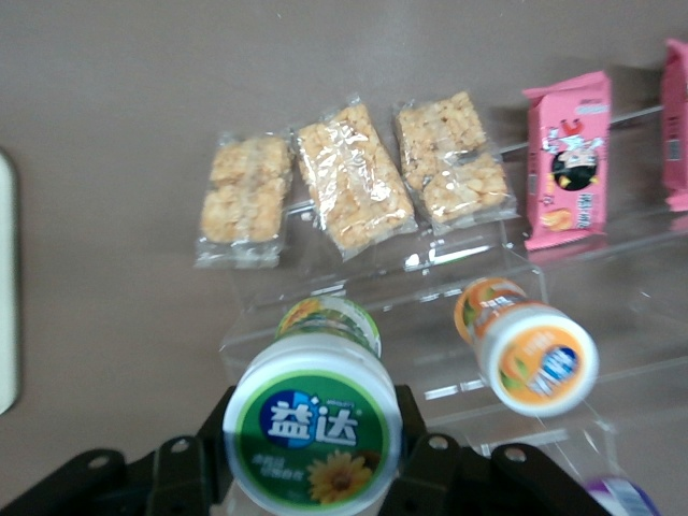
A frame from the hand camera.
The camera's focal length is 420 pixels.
What's the real length of the orange-lidded canister at (x=529, y=353), longest dimension, in millimeters? Don't use digits.

ninety-three millimetres

Does a 70 millimetres opening suffice to grasp the orange-lidded canister at (x=529, y=353) across its width? Write 1 for yes and 0 for no.

1

Which object has the greater depth, the green gum at (x=313, y=429) or the orange-lidded canister at (x=529, y=353)?

the orange-lidded canister

